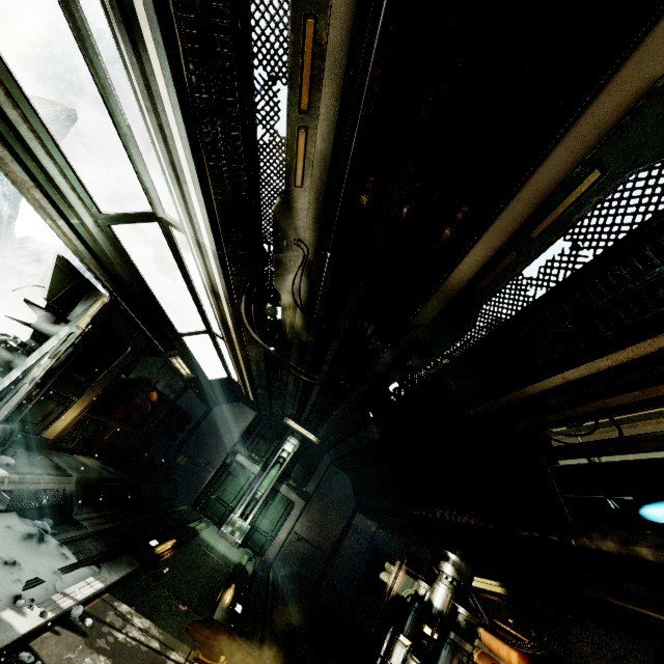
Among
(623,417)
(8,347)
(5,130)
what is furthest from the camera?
(8,347)

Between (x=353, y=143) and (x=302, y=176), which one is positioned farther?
(x=302, y=176)

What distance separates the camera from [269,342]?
23.7 feet

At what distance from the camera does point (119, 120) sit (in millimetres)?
3189

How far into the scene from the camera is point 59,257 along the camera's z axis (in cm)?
528

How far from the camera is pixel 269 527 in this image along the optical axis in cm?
1224

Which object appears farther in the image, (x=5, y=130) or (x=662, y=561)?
(x=5, y=130)

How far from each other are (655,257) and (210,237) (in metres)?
4.00

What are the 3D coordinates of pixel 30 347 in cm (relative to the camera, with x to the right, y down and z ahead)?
(-492, 25, 542)

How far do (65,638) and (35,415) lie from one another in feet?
11.9

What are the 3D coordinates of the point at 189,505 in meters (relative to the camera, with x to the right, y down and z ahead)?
(-5.21, 6.35, 12.12)

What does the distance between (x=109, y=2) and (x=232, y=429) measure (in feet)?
42.8

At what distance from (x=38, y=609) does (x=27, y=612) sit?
0.15 meters

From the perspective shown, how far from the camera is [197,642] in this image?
4.61 meters

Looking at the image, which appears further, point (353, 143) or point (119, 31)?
point (353, 143)

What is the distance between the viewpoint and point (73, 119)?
61.5 meters

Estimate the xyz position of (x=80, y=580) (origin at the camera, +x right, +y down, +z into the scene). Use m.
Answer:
(-3.29, 3.25, 4.34)

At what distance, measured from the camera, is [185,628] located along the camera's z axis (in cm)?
477

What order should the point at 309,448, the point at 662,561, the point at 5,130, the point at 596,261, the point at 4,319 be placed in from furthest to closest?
1. the point at 4,319
2. the point at 309,448
3. the point at 5,130
4. the point at 662,561
5. the point at 596,261

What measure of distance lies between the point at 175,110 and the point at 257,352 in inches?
210

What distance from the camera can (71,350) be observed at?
17.2 feet

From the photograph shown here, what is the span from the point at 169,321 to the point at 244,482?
27.8ft

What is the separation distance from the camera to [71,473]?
606 centimetres
